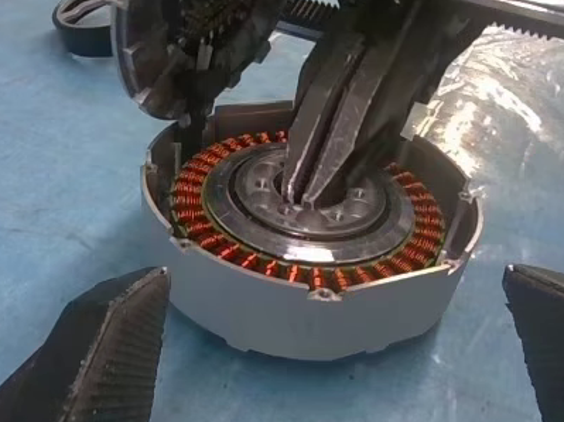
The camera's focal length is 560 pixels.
Between the surface at column 201, row 377 and the surface at column 410, row 7, the one that lies farther from the camera is the surface at column 410, row 7.
The nearer to the camera, of the surface at column 297, row 342 and the surface at column 544, row 174, is the surface at column 297, row 342.
The depth of the surface at column 465, row 24 is 16.7 centimetres.
The camera's distance to the surface at column 10, row 323 comes out to 14.2 centimetres.
From where the picture was taken, the surface at column 96, row 136 is about 22.3 centimetres away.
Straight-line distance, the surface at column 297, row 342 to the surface at column 544, row 174: 16.5 centimetres.
From the surface at column 96, row 136 to the surface at column 465, row 24 it is 14.2 centimetres.
